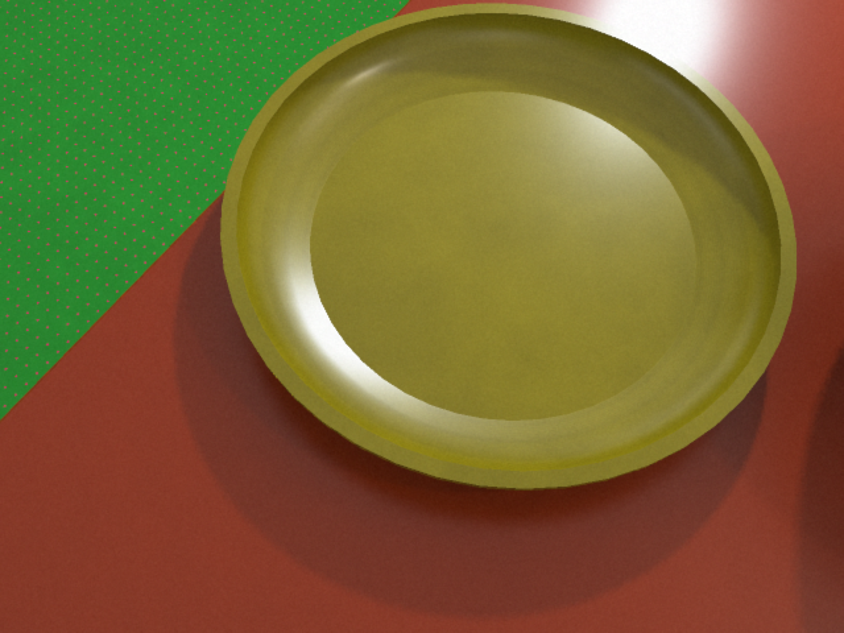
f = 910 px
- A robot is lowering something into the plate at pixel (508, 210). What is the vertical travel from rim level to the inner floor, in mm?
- 17 mm
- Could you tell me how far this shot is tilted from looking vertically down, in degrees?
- 28 deg
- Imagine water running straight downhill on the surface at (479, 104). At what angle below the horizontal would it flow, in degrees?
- 0 deg
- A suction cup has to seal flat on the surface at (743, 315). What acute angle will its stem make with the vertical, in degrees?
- 36 deg
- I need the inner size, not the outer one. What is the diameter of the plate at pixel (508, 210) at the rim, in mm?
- 172 mm
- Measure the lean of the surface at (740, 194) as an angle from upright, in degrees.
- 50 deg
